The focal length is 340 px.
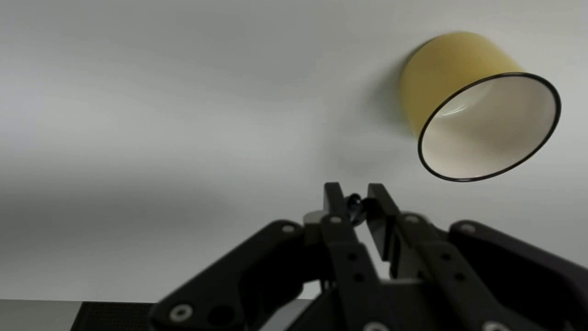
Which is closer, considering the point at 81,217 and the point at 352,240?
the point at 352,240

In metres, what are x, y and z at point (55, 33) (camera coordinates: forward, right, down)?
(0.270, -0.192, -0.107)

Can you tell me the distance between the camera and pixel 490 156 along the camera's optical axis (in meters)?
0.259

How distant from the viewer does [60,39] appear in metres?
0.274

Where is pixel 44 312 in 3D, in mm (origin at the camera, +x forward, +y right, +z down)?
(1066, -794, 461)

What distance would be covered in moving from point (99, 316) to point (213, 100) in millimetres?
791

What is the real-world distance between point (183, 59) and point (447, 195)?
0.335 m

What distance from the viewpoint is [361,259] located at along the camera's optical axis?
96mm

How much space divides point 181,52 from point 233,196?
0.184m

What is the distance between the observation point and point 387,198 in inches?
5.83

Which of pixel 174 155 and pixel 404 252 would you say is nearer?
pixel 404 252

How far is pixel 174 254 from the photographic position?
48.9 cm

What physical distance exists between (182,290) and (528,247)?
10.8 cm

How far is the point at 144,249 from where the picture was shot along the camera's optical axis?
0.480 meters

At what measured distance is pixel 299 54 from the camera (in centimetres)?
28.9

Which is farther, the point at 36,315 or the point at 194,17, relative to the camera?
the point at 36,315

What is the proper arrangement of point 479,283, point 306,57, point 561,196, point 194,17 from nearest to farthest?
1. point 479,283
2. point 194,17
3. point 306,57
4. point 561,196

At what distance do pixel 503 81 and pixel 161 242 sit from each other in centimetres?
44.1

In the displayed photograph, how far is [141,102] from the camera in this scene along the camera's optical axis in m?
0.317

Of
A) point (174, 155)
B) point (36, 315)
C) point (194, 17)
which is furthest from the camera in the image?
point (36, 315)

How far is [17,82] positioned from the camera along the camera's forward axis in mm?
298

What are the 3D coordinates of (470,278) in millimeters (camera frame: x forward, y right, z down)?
(89, 46, 29)

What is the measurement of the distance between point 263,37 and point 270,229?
0.204 m
